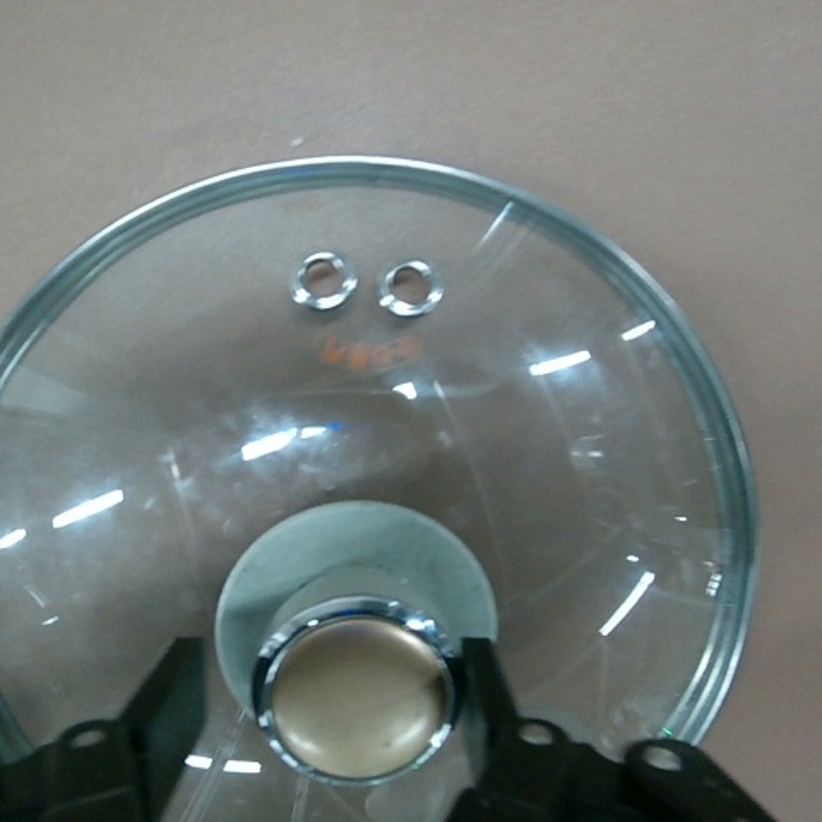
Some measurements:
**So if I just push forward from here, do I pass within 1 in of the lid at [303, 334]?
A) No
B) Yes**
A

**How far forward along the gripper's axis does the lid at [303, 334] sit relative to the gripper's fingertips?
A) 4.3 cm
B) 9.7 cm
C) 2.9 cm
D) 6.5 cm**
C

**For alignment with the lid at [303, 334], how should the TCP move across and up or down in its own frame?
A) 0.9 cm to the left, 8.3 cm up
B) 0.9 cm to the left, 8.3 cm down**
A

